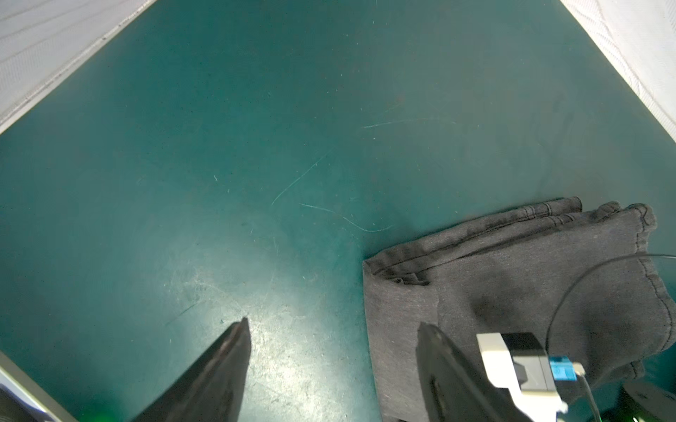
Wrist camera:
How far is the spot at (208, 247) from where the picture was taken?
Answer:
24.7 centimeters
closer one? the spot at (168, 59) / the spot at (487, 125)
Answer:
The spot at (168, 59)
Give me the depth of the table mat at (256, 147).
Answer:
25.9 centimeters
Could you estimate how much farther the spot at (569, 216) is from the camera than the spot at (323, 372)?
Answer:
4.8 centimeters
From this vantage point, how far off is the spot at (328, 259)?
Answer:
26.2 centimeters
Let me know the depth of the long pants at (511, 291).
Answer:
28.4 centimeters
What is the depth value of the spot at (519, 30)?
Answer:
30.9 centimeters
